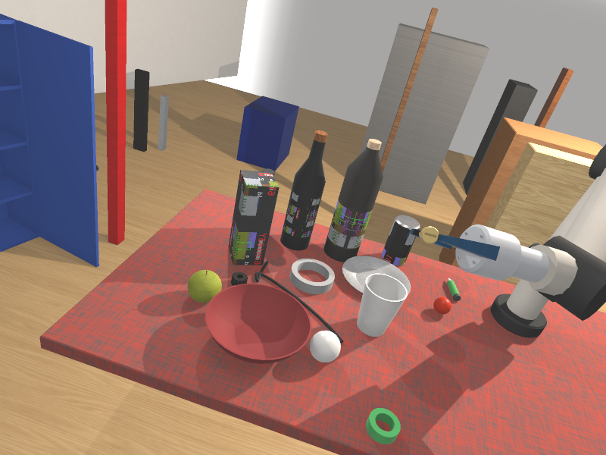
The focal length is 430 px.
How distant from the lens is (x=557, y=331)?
1.031m

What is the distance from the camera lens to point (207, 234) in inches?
41.64

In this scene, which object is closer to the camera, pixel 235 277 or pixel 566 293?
pixel 566 293

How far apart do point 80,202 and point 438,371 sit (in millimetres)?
1679

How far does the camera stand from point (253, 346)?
774 millimetres

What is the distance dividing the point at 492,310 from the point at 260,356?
0.597 metres

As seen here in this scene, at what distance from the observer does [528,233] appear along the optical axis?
193.0 cm

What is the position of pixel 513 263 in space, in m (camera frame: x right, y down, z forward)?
(0.296, 0.050, 0.596)

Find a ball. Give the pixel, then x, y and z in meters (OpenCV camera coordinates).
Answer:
[325,346], at (0.040, 0.210, 0.754)

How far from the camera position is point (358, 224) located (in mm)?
1031

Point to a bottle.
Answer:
(355, 204)

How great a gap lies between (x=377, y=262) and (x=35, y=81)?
5.123 ft

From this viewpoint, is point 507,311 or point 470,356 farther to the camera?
point 507,311

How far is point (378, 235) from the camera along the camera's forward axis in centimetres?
290.2

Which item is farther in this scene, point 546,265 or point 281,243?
point 281,243

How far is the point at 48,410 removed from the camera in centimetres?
139.2

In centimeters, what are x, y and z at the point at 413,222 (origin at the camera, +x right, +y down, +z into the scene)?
(28.4, -1.3, 108.9)

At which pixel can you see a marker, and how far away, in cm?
(453,290), 105.8 cm

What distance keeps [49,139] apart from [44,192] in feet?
0.962

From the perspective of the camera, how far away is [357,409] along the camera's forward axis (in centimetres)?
71.2
